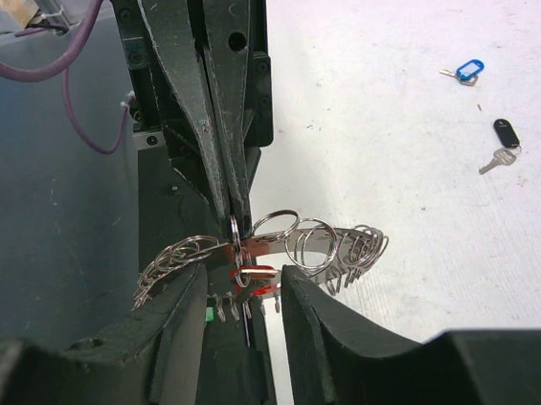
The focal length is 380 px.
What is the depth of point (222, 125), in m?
0.155
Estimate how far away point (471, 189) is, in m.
0.475
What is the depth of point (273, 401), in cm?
41.2
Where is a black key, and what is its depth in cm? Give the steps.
Position in the image: (506, 133)
Edge pixels: (498, 118), (513, 148)
Size in pixels = sqrt((513 - 498)**2 + (148 - 118)**2) = 34 px
Actual size ~ 4.7 cm
Distance from the camera = focal length * actual size / size in pixels = 380 * 4.7 / 34 = 52.5 cm
